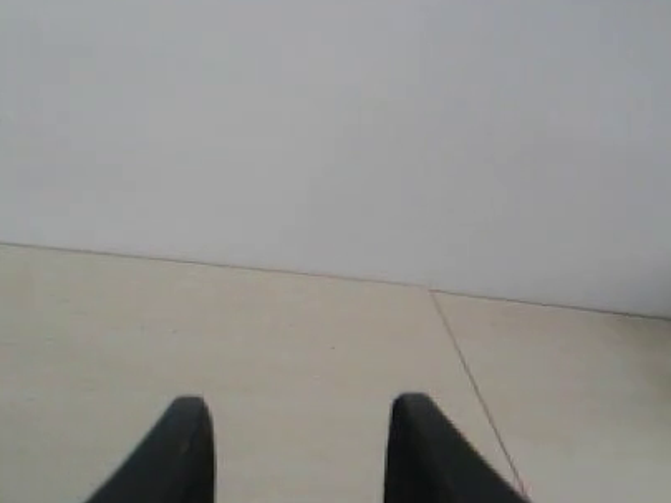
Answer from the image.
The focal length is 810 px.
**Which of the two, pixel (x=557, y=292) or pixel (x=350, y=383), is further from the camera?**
pixel (x=557, y=292)

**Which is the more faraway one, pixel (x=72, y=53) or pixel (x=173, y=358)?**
pixel (x=173, y=358)

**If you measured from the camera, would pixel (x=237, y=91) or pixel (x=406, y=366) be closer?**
pixel (x=237, y=91)

